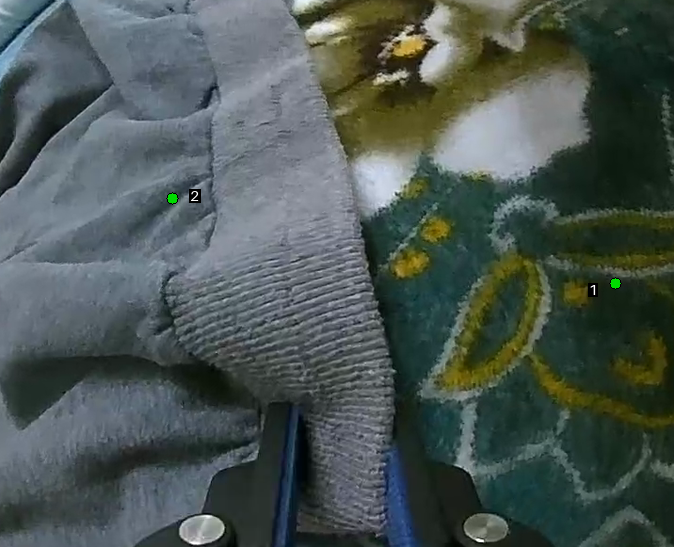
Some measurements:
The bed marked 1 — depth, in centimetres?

11.3

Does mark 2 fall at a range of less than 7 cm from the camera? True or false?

false

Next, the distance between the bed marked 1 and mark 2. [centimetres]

12.3

